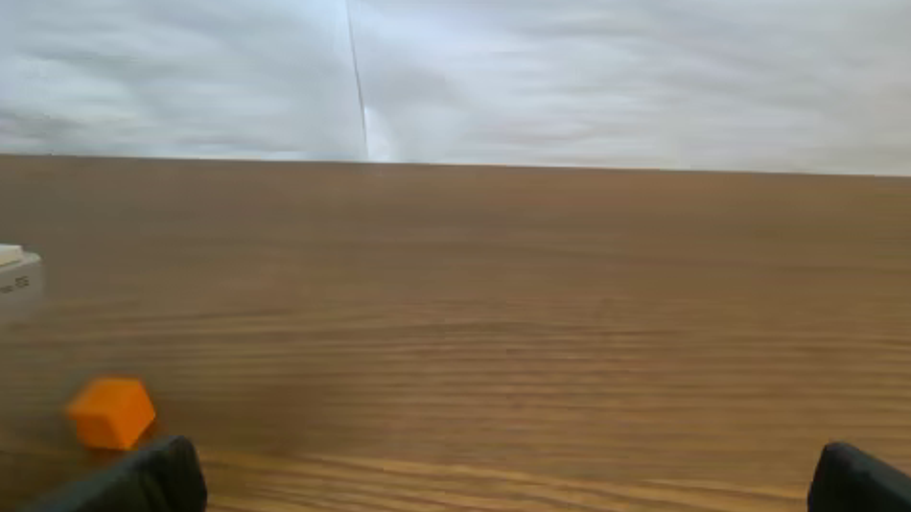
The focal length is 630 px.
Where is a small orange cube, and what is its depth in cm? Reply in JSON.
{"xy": [112, 415], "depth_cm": 32.2}
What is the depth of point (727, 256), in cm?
48.3
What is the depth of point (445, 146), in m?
0.643
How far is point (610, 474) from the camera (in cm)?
31.0
